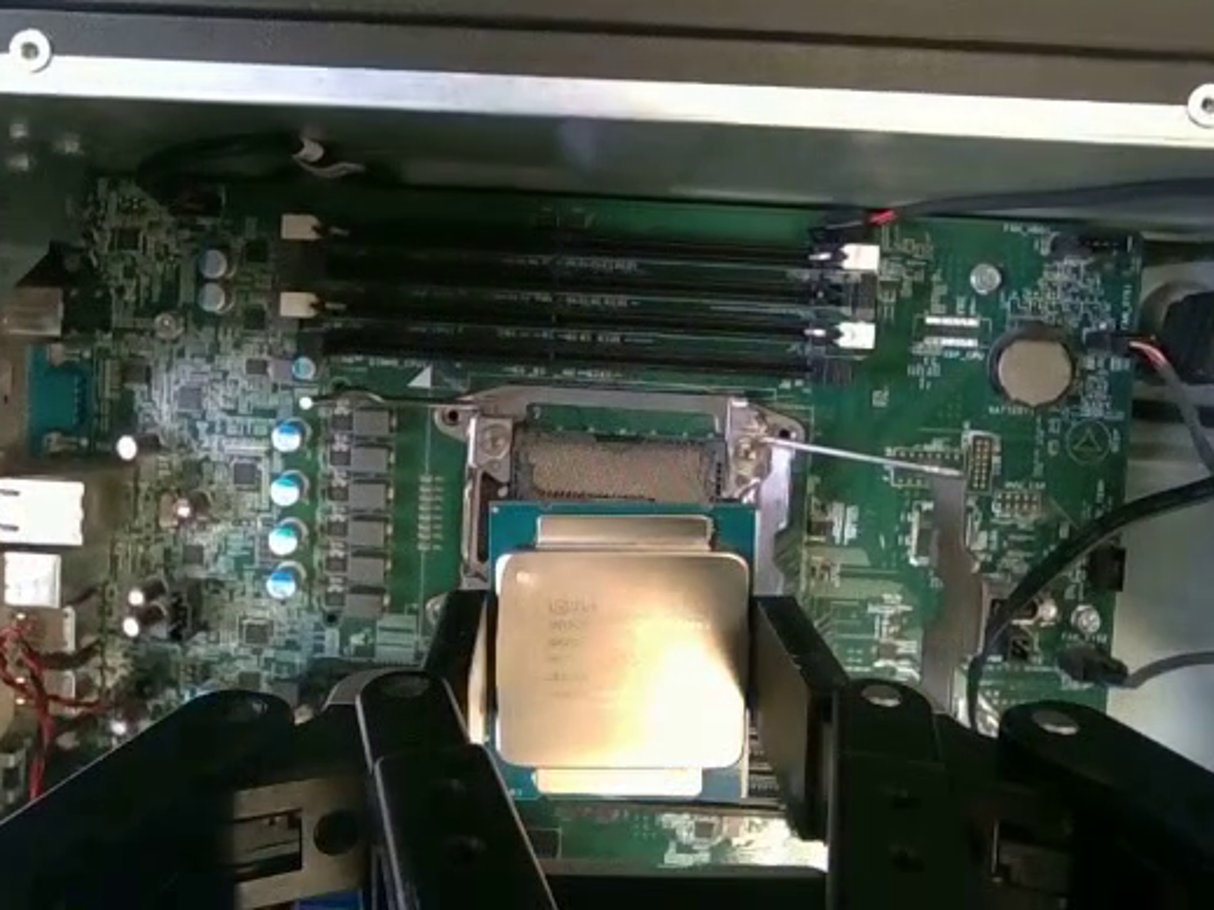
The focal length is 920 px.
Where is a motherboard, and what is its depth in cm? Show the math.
Position in the image: (330, 373)
Endpoints: (28, 449), (1125, 462)
Size in the image = √((1125 − 28)² + (462 − 449)²) = 1097 px
Real size ≈ 30.6 cm
Depth = focal length × real size / size in the image = 920 × 30.6 / 1097 = 25.7 cm
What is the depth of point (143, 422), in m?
0.263
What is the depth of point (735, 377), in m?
0.258
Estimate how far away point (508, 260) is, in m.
0.257
